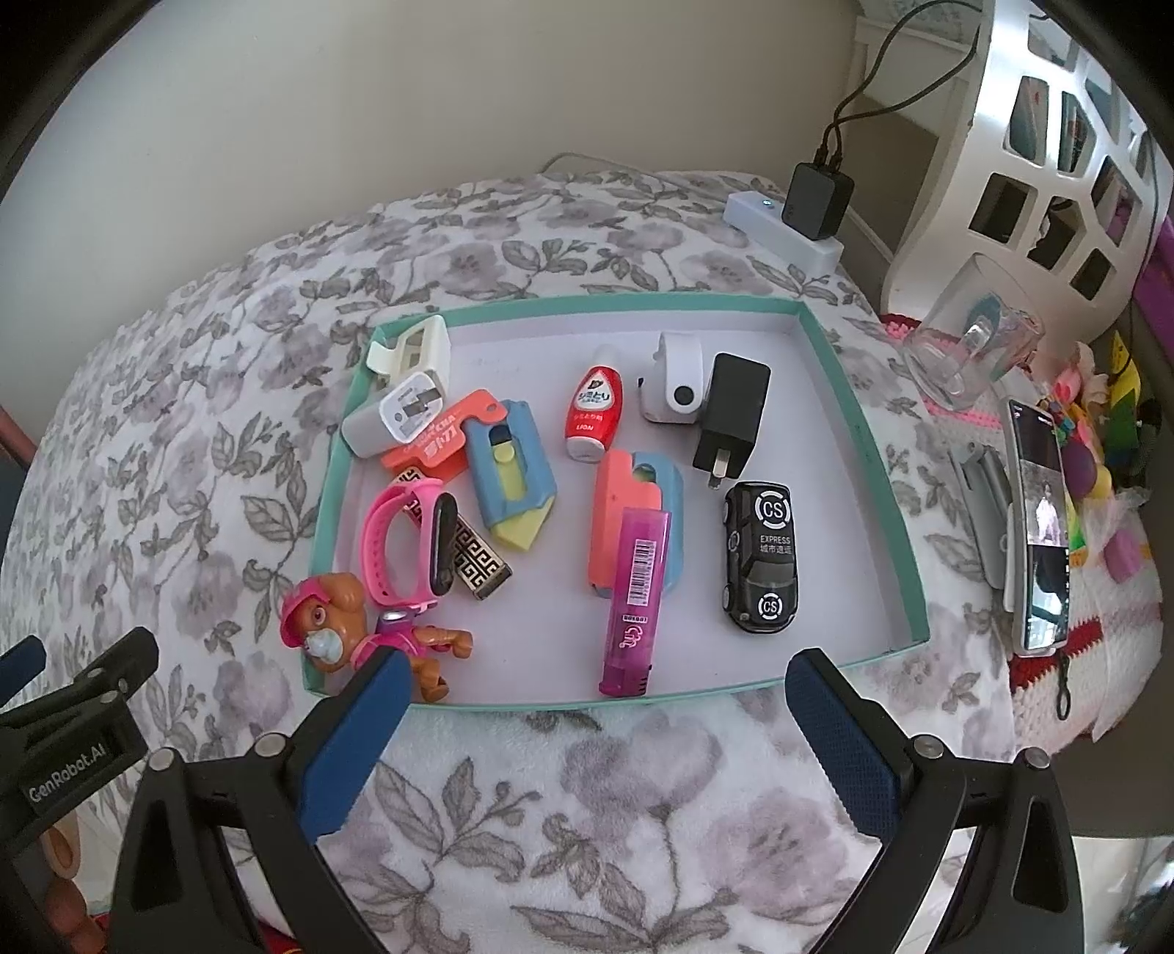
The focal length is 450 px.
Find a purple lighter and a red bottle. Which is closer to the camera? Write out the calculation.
Purple lighter: at (642, 528), depth: about 17.8 cm
Red bottle: at (593, 415), depth: about 22.8 cm
Compare the depths: 17.8 < 22.8
Closer: purple lighter
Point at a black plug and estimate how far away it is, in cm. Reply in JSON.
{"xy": [817, 197], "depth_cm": 26.9}
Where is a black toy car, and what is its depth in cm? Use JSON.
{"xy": [760, 597], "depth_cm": 18.9}
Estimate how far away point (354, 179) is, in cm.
39.5
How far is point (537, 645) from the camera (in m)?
0.200
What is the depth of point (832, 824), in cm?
15.7
